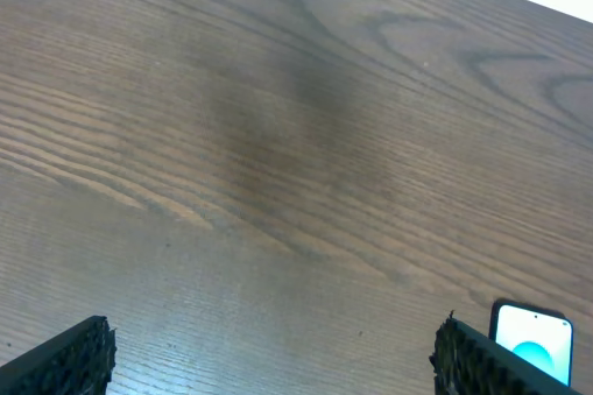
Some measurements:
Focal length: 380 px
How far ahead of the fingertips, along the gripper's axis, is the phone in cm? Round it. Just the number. 19
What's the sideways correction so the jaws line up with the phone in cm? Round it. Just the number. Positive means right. +23
